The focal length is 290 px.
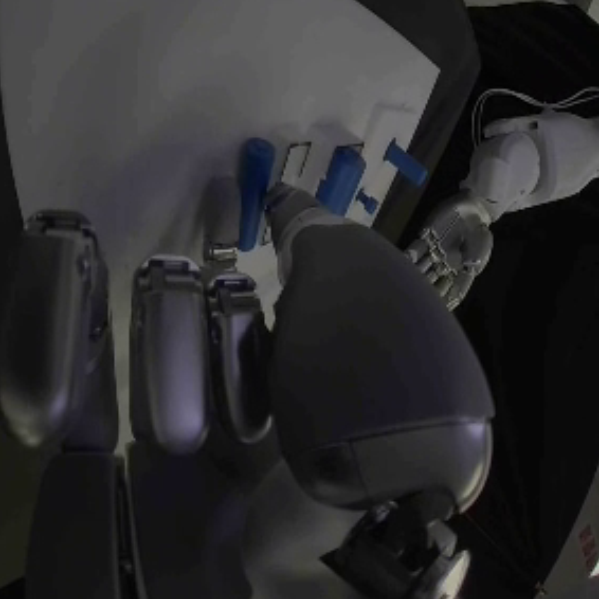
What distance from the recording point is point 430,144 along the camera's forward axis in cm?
44.1

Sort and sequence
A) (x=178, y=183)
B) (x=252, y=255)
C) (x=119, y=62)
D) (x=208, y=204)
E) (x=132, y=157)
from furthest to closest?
(x=252, y=255) > (x=208, y=204) > (x=178, y=183) > (x=132, y=157) > (x=119, y=62)

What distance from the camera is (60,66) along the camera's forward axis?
0.05 meters

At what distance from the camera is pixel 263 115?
11.8 cm

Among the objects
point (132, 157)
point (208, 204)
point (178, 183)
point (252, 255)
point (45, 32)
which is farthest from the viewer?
point (252, 255)

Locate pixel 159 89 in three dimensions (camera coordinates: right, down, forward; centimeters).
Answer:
(-4.6, -5.4, 7.5)

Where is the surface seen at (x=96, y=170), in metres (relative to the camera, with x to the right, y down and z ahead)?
(-0.067, -0.032, 0.074)

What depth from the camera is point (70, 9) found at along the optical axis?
4.0cm

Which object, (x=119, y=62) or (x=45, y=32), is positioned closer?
(x=45, y=32)

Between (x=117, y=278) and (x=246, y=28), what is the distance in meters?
0.10

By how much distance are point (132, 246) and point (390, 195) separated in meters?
0.38

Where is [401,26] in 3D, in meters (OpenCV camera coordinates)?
(0.080, -0.155, 0.161)

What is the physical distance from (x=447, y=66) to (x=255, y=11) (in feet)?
1.11

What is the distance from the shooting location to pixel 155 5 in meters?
0.06

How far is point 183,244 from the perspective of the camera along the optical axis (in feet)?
0.42

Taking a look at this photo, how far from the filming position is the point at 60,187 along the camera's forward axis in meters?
0.07

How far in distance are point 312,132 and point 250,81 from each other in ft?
0.20

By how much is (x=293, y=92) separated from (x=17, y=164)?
119 mm

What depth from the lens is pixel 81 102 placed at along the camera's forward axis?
5.8 centimetres

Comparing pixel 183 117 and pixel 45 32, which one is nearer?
pixel 45 32

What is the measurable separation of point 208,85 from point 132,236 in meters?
0.06

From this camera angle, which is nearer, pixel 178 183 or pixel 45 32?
pixel 45 32

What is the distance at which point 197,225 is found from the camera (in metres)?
0.13
